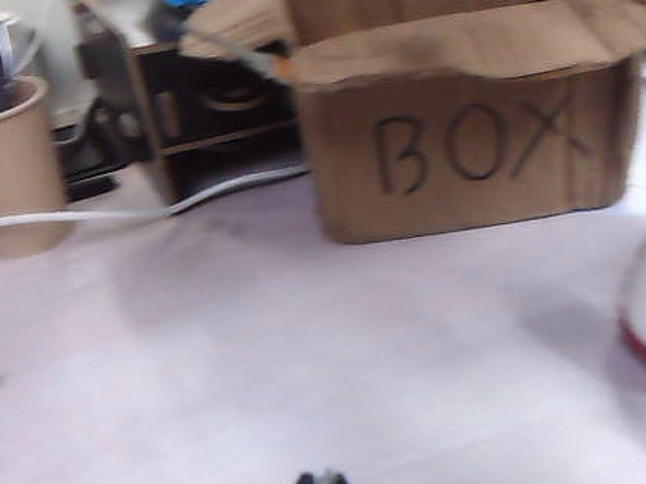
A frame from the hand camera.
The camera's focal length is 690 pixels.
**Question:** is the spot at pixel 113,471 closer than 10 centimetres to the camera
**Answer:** no

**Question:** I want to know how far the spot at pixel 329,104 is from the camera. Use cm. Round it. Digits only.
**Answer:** 36

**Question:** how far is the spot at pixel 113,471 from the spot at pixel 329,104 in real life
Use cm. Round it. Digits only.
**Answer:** 20

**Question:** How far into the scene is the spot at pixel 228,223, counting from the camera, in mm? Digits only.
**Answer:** 444

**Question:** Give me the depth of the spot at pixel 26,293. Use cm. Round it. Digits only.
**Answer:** 40

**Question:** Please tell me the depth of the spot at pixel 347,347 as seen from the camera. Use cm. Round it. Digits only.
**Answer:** 33

